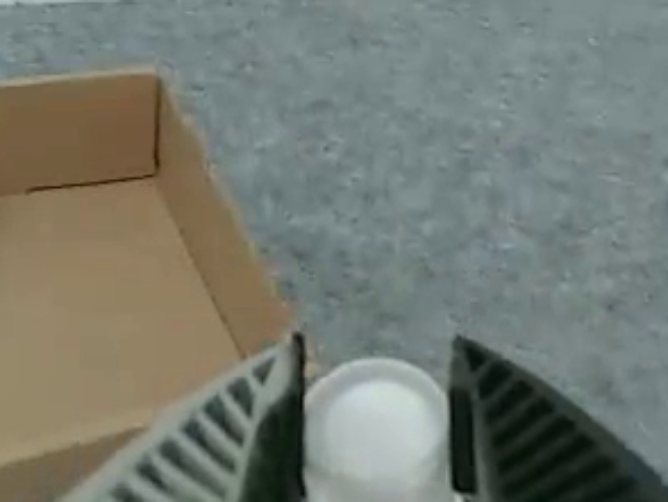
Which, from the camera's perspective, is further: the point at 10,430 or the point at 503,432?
the point at 10,430

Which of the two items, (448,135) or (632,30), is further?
(632,30)

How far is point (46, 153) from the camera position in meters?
0.389

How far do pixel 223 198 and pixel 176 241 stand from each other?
38 millimetres

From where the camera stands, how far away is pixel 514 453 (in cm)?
10.9

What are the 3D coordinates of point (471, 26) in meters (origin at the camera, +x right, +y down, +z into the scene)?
(0.072, -0.118, 0.531)

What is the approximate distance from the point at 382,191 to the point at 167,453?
0.330 meters

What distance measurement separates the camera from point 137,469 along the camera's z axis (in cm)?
10.5

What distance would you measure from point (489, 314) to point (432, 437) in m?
0.271

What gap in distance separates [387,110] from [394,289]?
10.7cm

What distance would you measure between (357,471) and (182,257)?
26.4cm

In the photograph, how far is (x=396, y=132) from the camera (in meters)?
0.459

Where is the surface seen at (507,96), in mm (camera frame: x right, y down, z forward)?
(85, -76, 495)

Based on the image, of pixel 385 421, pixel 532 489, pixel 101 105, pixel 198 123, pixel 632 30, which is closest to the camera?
pixel 532 489

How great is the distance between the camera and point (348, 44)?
498mm

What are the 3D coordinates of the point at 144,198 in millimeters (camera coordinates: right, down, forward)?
(-72, -20, 403)

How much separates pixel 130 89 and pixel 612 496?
0.321 meters

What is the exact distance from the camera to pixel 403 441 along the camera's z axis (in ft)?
0.430

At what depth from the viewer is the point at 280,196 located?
0.420 metres

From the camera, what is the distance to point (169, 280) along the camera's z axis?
377 millimetres

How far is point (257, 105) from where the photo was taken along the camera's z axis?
0.455 m

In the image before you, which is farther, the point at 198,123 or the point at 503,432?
the point at 198,123

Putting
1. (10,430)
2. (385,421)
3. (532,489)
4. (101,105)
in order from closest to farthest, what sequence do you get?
(532,489) < (385,421) < (10,430) < (101,105)
